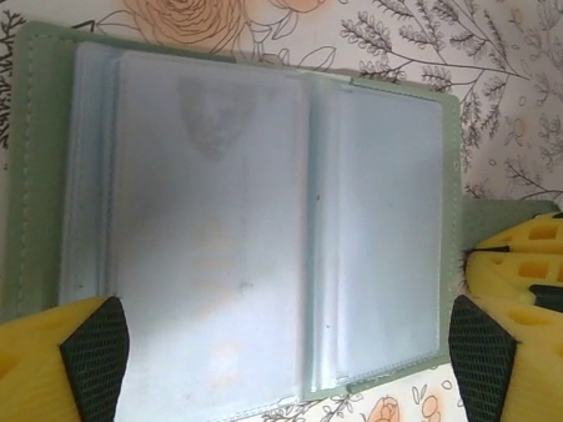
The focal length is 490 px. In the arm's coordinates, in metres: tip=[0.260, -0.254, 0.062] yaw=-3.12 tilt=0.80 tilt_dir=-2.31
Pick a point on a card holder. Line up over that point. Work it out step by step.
Card holder: at (259, 209)
Where the gripper would land: (187, 281)
Gap right in the image ≈ 0.022 m
Gap up in the image ≈ 0.019 m
Image right, in the arm's axes = (cos(yaw), sin(yaw)) = (cos(-3.12), sin(-3.12)) = (-1.000, -0.022)
Image up, in the arm's axes = (-sin(yaw), cos(yaw)) = (0.022, -1.000)
Move = gap right * image right + gap up * image up = 0.022 * (-1.000, -0.022) + 0.019 * (0.022, -1.000) = (-0.022, -0.019) m
Target = tip + move = (0.260, -0.254) + (-0.022, -0.019) = (0.238, -0.273) m
Length of the move = sqrt((-0.022)^2 + (-0.019)^2) = 0.029 m
Lined up before moving (within 0.02 m)? 0.029 >= 0.02, so no
